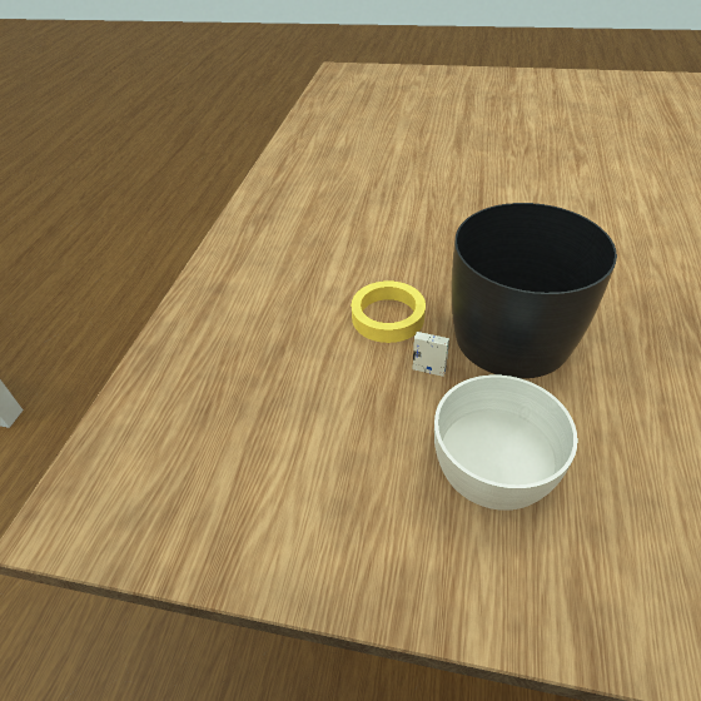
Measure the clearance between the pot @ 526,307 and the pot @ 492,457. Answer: 4.2 centimeters
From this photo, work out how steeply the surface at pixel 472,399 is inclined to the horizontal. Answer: 81°
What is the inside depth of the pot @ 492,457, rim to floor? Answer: 5.1 centimeters
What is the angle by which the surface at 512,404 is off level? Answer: 78°
